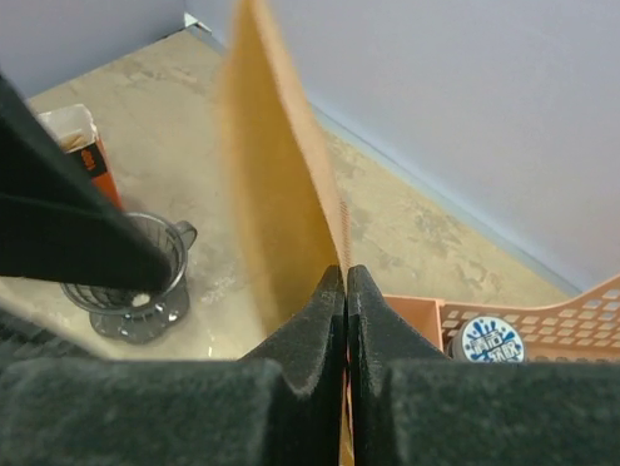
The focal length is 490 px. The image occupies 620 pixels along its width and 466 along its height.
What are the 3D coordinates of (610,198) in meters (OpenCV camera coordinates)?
(0.315, -0.036, 0.487)

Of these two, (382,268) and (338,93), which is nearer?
(382,268)

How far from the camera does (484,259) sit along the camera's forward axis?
58.3 cm

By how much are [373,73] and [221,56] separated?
10.38 inches

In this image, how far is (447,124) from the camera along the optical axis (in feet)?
1.901

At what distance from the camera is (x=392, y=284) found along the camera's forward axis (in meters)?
0.551

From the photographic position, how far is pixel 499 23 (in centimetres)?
46.3

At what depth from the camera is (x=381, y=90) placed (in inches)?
24.49

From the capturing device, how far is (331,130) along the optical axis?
68.6cm

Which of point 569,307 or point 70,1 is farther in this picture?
point 70,1

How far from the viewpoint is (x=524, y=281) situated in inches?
22.43

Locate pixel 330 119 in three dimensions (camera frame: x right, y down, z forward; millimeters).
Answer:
(29, -162, 699)

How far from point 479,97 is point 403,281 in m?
0.222

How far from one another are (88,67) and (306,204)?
73.1cm

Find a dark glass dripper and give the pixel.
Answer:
(142, 318)

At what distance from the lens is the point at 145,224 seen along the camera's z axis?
1.592 ft

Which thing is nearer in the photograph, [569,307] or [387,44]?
[569,307]

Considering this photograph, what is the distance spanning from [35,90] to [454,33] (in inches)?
22.25
